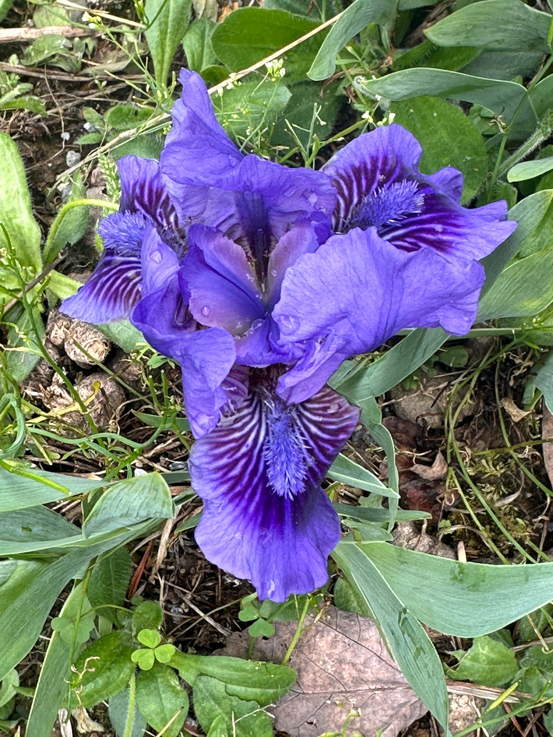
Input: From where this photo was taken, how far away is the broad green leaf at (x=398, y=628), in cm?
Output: 17.0 cm
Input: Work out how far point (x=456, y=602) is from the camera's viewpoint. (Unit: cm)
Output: 16.5 cm
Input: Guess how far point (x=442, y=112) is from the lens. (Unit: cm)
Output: 20.2 cm
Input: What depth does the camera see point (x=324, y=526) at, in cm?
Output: 16.3 cm
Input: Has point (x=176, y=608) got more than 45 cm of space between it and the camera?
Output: no
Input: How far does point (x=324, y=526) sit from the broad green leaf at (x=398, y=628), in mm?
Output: 24 mm
